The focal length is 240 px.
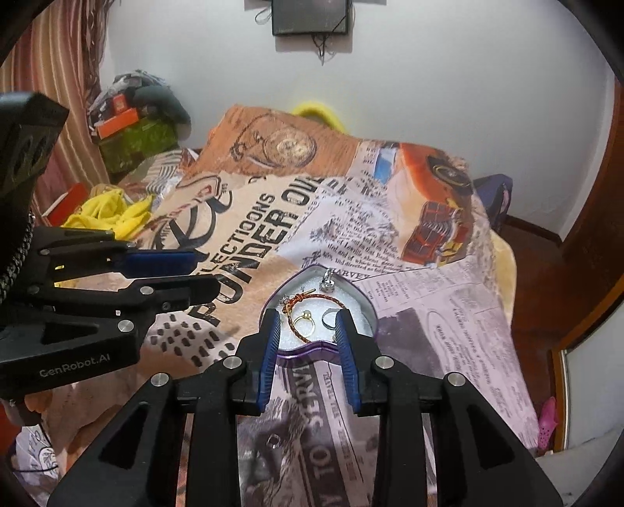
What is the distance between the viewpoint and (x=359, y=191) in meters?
0.43

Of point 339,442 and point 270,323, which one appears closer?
point 270,323

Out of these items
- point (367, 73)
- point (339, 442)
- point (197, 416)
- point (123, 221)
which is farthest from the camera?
point (367, 73)

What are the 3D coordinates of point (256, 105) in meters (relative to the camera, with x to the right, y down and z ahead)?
(-0.288, -0.912, 1.223)

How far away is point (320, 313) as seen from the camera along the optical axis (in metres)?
0.21

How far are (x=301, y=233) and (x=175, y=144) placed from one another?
173.1cm

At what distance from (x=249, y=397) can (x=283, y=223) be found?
0.27 m

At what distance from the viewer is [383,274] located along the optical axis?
26.8cm

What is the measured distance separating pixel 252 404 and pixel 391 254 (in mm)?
278

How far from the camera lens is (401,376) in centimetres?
7.1

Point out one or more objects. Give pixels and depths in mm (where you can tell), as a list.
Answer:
- braided red-and-gold bracelet (312, 298)
- purple-rimmed tin (308, 350): 181 mm
- pale bead (304, 316): 209 mm
- silver pendant (328, 283): 233 mm
- plain silver ring (328, 318)

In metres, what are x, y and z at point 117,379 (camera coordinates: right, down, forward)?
(-0.162, 0.106, 0.142)

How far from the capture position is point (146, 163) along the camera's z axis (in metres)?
0.94

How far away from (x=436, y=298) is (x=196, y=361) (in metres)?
0.25

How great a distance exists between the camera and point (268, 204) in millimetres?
339

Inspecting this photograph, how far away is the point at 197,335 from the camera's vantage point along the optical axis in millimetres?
207

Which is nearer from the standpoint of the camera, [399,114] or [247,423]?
[247,423]

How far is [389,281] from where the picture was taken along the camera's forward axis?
258 millimetres
